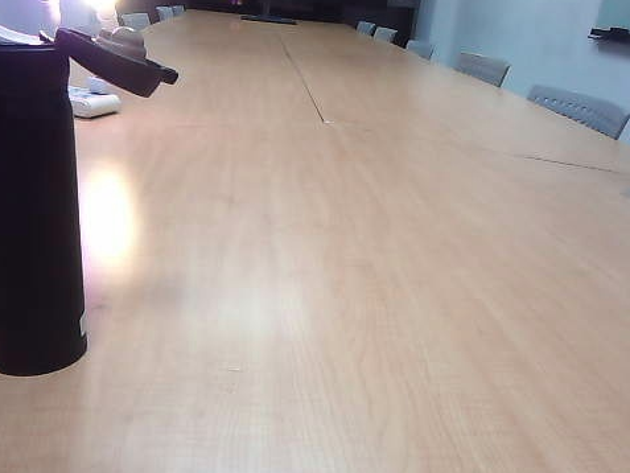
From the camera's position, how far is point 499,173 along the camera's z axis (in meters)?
1.03

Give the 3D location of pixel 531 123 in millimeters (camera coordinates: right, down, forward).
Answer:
(551, -286, 1554)

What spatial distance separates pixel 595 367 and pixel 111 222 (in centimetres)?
48.8

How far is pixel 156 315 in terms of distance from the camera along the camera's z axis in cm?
47.1

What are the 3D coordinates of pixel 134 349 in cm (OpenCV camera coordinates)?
(-12.8, 8.0, 42.0)

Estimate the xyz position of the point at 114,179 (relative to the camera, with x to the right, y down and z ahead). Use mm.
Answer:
(-267, -76, 803)

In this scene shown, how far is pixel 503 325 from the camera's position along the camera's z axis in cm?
50.7

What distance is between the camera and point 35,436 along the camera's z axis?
1.080 ft

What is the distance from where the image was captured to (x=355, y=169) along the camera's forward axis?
96.8 centimetres

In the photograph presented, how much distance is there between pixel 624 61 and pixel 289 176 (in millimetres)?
2936

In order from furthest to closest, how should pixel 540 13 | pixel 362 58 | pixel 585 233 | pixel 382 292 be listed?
1. pixel 540 13
2. pixel 362 58
3. pixel 585 233
4. pixel 382 292

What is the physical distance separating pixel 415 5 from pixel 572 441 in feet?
22.37

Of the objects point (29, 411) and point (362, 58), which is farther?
point (362, 58)

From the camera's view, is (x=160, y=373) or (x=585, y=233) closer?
(x=160, y=373)

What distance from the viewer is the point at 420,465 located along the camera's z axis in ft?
1.10

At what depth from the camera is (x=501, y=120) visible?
60.35 inches

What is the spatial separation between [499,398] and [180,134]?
82.1 centimetres

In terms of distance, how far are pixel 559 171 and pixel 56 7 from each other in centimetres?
100.9

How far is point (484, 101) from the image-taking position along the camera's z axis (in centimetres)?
183.9

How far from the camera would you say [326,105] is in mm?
1517

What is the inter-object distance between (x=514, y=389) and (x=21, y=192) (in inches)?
13.47

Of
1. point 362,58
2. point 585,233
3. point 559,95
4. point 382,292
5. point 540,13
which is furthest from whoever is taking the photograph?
point 540,13
